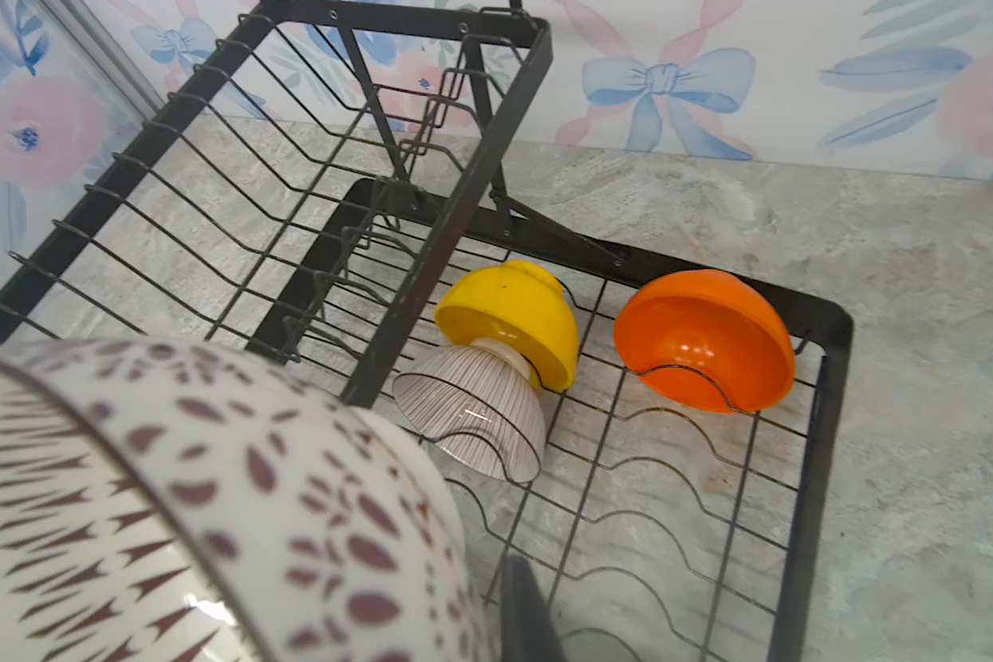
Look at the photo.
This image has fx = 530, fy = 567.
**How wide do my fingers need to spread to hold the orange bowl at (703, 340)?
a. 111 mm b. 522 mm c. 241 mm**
a.

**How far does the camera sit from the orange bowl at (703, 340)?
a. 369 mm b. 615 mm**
a.

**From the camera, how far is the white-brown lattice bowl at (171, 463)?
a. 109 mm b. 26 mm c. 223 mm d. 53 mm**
d.

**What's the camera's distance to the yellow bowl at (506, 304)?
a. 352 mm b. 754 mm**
a.

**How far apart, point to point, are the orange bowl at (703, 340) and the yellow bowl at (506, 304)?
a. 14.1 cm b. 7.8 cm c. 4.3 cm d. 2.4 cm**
a.

